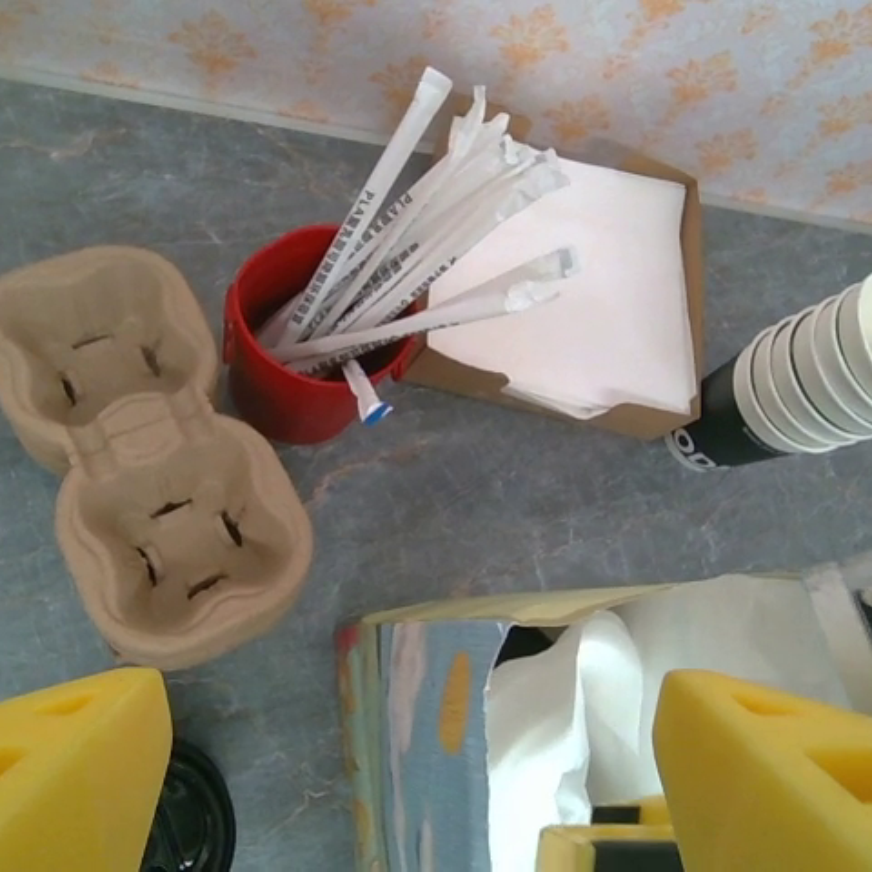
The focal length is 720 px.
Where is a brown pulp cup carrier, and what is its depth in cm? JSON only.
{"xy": [138, 473], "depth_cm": 34.2}
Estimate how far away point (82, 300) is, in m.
0.379
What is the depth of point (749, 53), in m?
0.517
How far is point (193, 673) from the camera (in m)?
0.415
